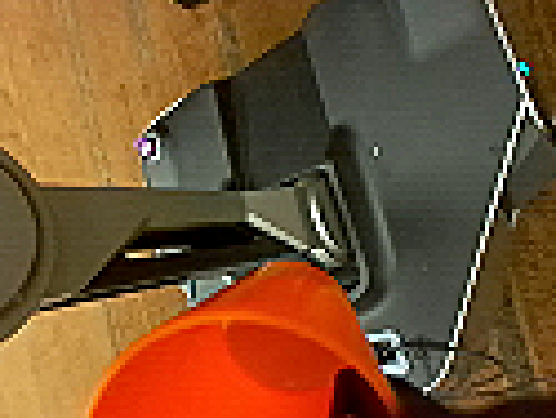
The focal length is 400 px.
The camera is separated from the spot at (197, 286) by 70cm.
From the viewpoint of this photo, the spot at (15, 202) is 22cm away.
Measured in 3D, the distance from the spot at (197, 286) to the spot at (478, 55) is 55cm.
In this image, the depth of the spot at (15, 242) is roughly 22cm.
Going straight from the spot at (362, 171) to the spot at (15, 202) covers 38cm.
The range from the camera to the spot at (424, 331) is 45cm.
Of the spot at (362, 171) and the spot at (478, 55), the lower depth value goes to the spot at (478, 55).
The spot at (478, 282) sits 43cm from the camera.
